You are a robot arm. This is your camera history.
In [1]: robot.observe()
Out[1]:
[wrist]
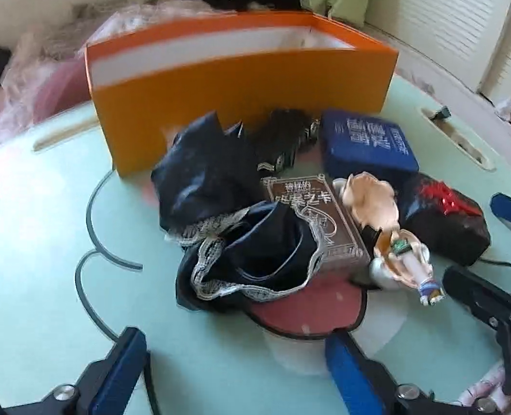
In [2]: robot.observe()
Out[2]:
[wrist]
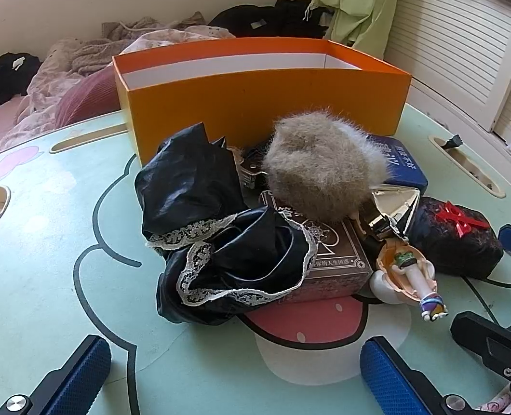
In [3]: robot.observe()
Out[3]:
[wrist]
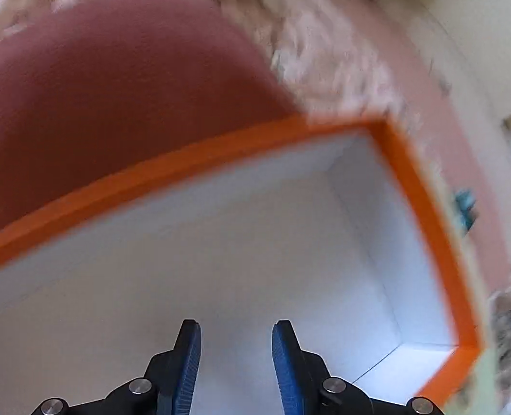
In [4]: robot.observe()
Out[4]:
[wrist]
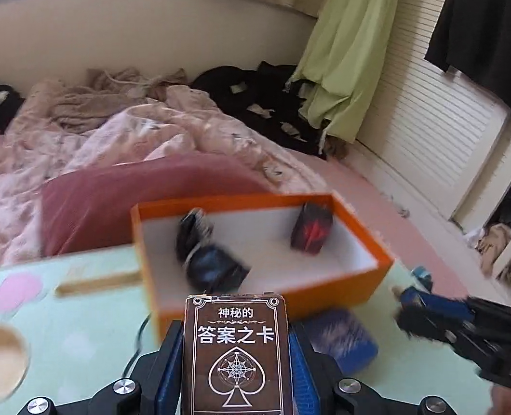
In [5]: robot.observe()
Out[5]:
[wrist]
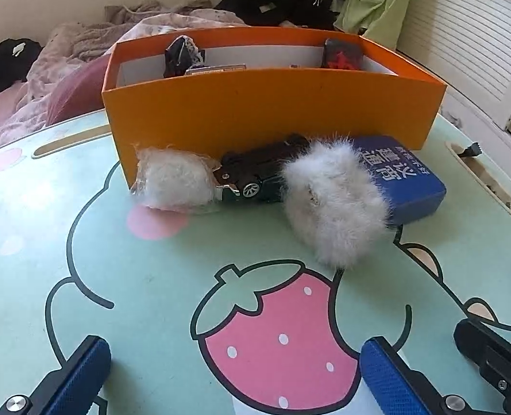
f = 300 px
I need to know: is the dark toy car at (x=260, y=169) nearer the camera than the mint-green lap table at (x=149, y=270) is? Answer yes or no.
No.
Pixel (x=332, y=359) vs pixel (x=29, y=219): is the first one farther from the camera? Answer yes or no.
No.
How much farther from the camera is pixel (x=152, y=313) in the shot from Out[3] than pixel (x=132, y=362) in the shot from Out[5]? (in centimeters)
3.3 centimeters.
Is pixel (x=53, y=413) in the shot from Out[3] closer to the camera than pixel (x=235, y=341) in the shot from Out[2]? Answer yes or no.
Yes.
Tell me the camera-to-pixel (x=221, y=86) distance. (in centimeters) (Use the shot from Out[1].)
17.0 centimeters.
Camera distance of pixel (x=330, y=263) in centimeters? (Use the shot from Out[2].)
11.7 centimeters.
